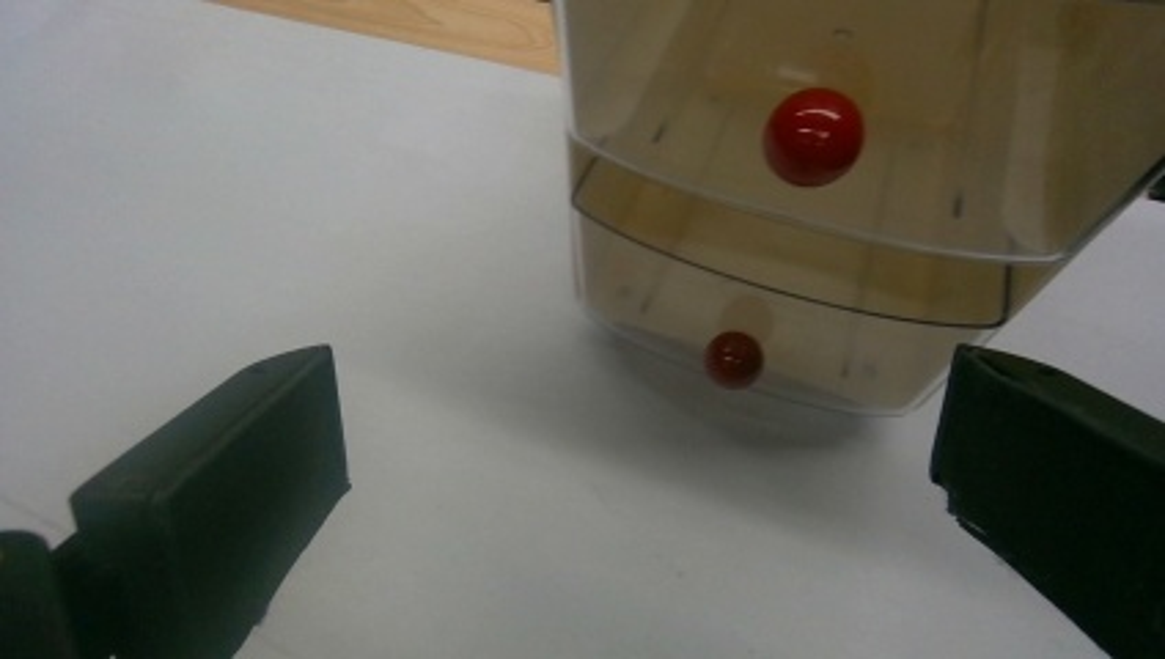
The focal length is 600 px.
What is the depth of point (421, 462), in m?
0.22
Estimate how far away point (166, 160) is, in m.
0.32
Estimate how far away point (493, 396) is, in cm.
23.7
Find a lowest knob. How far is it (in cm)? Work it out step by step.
Pixel: (734, 361)
Edges: (704, 359), (762, 359)
Span in the image = 762 - 704 = 58 px
Real span ≈ 1.7 cm
Depth = focal length * real span / span in the image = 600 * 1.7 / 58 = 17.6 cm
